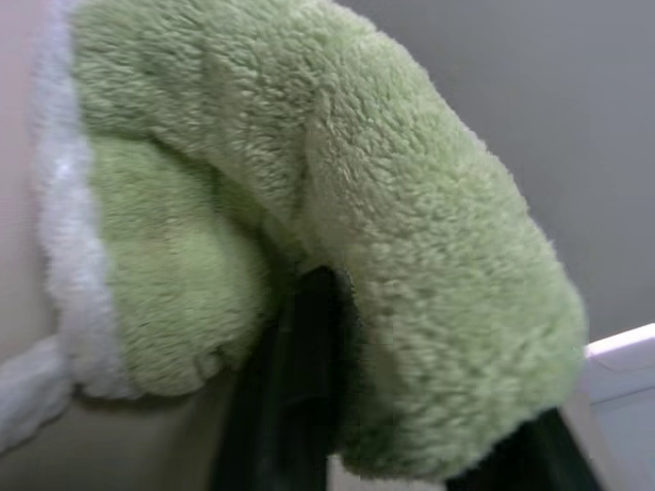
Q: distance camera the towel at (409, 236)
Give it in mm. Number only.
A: 60
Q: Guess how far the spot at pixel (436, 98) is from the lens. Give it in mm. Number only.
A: 71
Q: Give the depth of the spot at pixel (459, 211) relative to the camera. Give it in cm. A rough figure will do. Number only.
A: 6
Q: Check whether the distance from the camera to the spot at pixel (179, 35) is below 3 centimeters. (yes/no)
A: no
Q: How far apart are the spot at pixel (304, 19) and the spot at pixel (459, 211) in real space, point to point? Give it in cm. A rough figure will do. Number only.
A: 4
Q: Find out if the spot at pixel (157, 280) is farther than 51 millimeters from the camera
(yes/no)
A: yes
